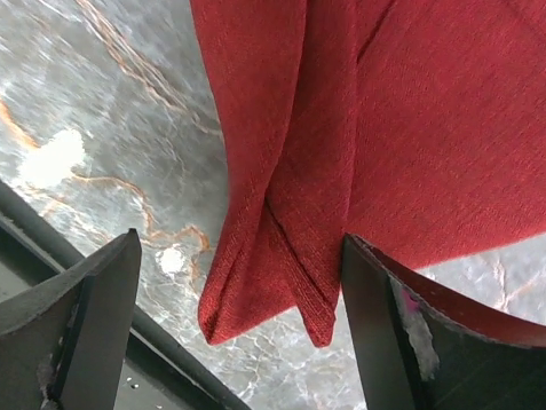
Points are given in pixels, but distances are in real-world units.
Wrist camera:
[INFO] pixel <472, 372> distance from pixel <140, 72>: 5 inches
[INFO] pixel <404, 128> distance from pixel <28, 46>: 5 inches
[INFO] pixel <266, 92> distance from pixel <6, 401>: 4 inches
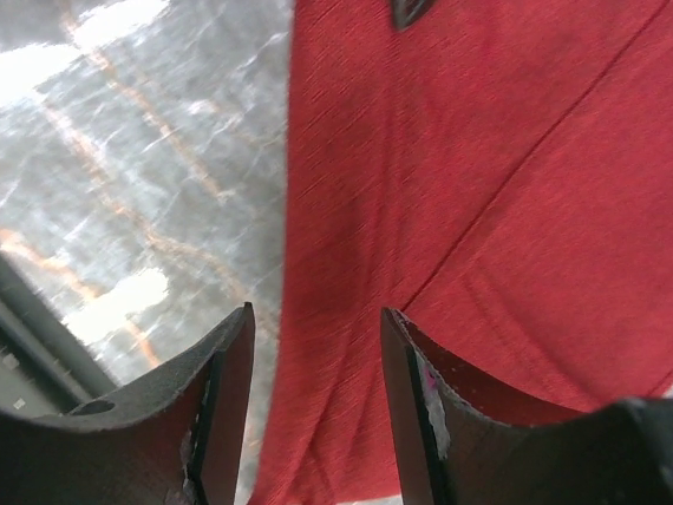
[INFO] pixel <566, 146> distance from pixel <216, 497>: 8 inches
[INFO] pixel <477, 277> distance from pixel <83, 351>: 7 inches
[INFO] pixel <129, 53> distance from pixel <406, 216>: 5 inches
